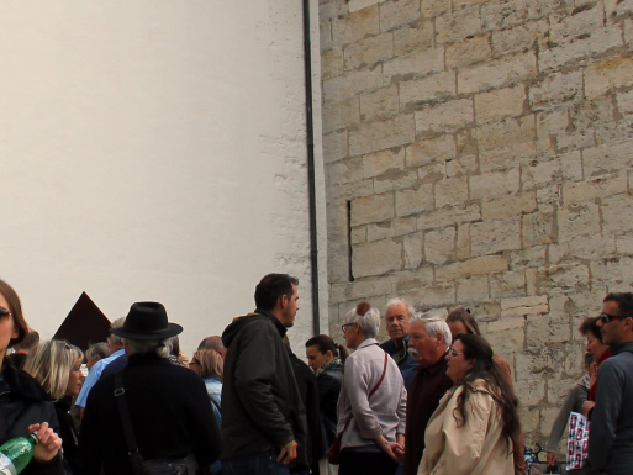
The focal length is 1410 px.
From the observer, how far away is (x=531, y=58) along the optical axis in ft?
46.2

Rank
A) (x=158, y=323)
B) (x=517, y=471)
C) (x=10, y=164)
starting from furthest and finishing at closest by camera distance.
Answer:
(x=10, y=164) > (x=517, y=471) > (x=158, y=323)

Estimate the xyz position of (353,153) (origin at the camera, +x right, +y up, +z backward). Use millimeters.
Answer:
(383, 914, -15632)

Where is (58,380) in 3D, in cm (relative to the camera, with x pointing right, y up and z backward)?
(-74, -41, -399)

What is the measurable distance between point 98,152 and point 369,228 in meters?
3.17

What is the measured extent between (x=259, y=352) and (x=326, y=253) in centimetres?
1009

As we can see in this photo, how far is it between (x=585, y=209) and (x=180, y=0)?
4.78m

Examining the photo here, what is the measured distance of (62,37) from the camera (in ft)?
45.5

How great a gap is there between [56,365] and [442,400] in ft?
7.99

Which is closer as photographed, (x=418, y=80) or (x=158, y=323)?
(x=158, y=323)

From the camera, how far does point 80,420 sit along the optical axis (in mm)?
4883

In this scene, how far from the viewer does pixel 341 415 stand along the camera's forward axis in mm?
7075

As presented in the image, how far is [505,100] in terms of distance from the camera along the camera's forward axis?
559 inches

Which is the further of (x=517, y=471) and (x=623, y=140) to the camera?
(x=623, y=140)

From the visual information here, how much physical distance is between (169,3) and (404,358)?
777 cm

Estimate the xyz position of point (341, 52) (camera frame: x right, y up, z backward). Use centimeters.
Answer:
(25, 206, -1595)

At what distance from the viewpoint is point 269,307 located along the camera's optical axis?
5.90 meters

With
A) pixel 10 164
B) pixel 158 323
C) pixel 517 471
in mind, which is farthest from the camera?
pixel 10 164

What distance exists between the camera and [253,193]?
15.4 meters

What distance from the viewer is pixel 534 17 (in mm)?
14120

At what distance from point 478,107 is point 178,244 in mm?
3303

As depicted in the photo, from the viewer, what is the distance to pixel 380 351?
7118 millimetres
